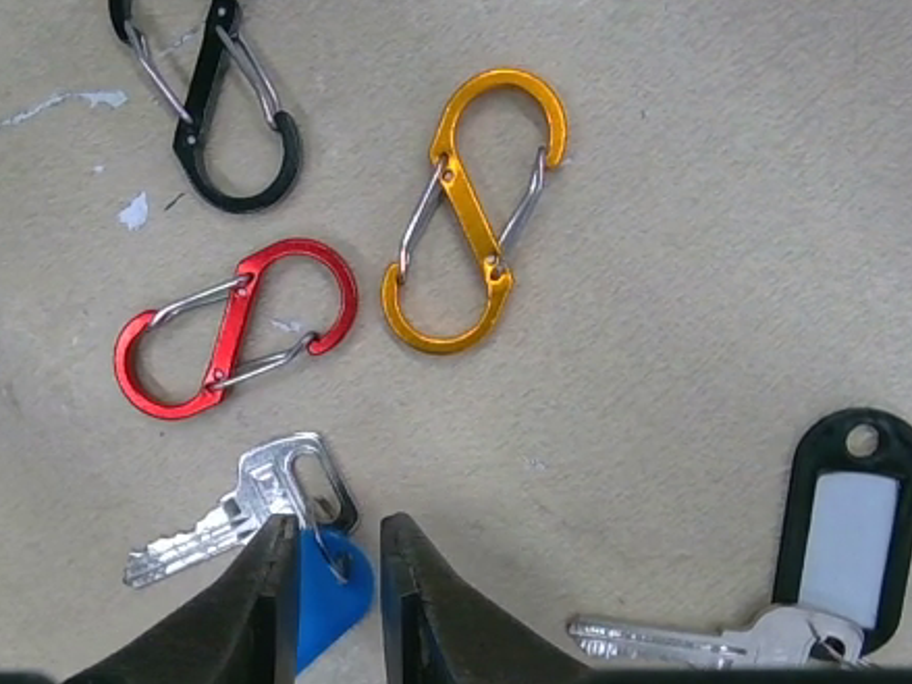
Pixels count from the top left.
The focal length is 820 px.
Q: Would sliding the black-and-white-tagged key at (859, 466) rightward in the image start closing the horizontal gap to the orange S-clip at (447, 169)?
1. yes
2. no
A: 2.
Q: With left and right reversed by mistake, which of the black-and-white-tagged key at (859, 466) or the orange S-clip would be picked as 'the one on the left'?
1. the orange S-clip
2. the black-and-white-tagged key
A: 2.
